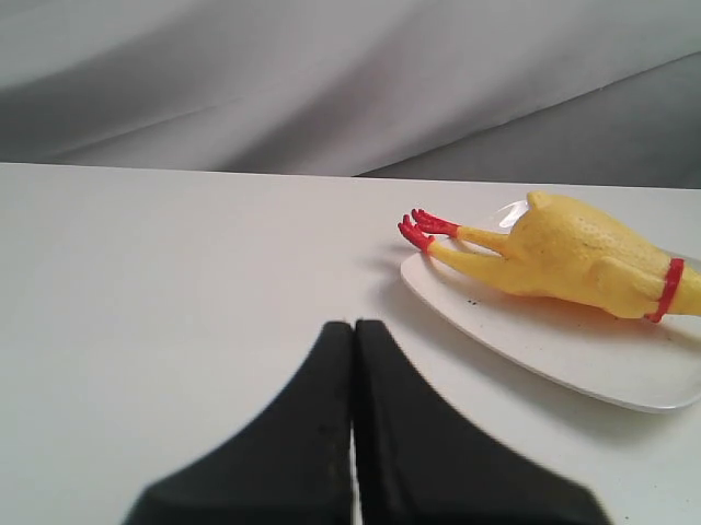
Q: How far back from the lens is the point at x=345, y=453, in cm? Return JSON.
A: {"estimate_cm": 6.8}
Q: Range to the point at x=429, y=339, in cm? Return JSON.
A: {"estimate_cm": 40.0}
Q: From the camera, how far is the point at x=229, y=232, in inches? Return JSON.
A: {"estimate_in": 20.9}
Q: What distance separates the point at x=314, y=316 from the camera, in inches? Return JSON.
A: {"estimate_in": 16.5}
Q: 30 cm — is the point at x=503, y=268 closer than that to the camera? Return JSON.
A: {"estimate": false}
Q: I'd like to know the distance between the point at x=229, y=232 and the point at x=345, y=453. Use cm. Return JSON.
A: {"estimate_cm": 47.9}
